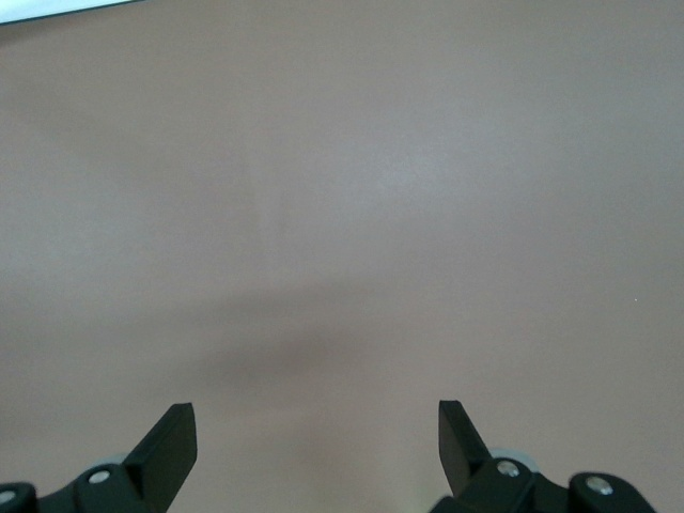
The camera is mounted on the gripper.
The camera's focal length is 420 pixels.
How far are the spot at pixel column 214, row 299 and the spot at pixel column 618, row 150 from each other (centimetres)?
67.8 cm.

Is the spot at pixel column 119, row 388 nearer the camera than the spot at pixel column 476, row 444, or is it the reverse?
The spot at pixel column 476, row 444.

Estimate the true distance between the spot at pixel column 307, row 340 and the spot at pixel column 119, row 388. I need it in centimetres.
33.5 cm.

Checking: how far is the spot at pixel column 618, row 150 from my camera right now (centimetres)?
63.0 cm.

